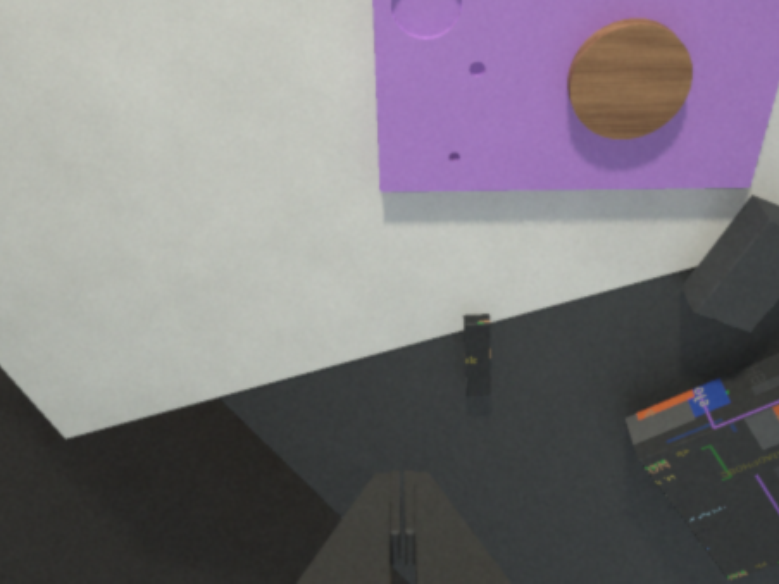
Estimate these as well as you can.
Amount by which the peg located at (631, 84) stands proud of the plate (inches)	0.3
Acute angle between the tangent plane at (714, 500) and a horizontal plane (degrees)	0
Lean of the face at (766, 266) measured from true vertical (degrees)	90
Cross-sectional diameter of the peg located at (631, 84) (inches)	1.9
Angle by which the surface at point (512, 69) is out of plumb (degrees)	90
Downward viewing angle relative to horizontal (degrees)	53
